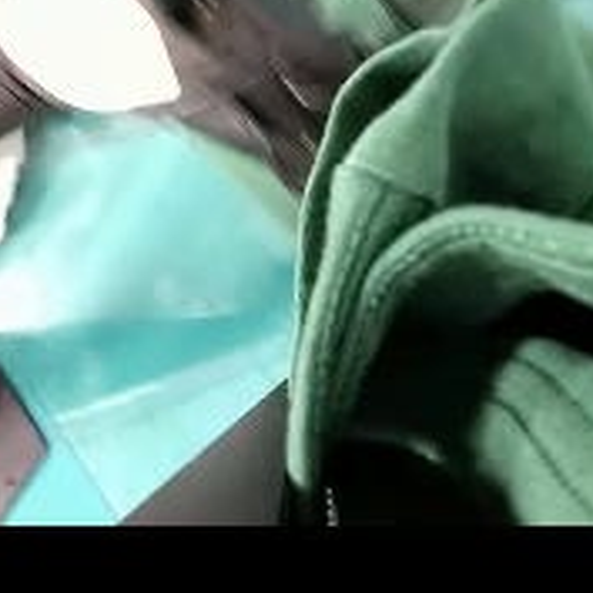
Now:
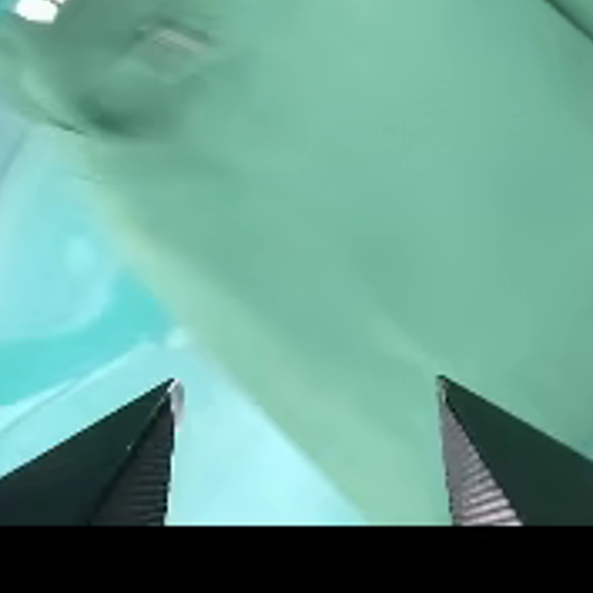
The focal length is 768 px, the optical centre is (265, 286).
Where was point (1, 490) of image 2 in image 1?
on the gripper
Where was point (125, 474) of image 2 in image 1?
on the gripper
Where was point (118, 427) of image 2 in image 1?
on the gripper
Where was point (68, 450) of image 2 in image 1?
on the gripper
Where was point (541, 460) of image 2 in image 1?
on the gripper
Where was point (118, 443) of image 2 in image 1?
on the gripper
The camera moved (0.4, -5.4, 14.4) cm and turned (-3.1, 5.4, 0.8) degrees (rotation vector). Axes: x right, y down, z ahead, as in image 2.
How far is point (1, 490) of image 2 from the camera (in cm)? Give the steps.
Match in image 1: it moves with the camera, so can't triangulate
Depth by eye ≈ 11.5 cm
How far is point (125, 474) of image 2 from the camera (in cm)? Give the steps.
Match in image 1: it moves with the camera, so can't triangulate
Depth by eye ≈ 13.1 cm
